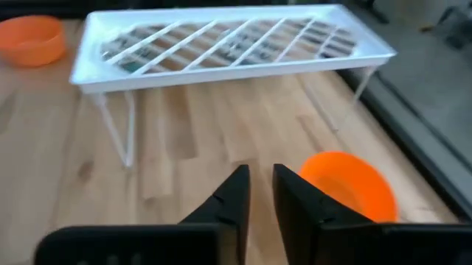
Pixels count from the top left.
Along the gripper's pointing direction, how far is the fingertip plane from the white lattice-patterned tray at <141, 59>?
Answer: 6.9 inches
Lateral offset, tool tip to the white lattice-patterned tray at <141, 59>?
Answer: 4.7 inches to the left
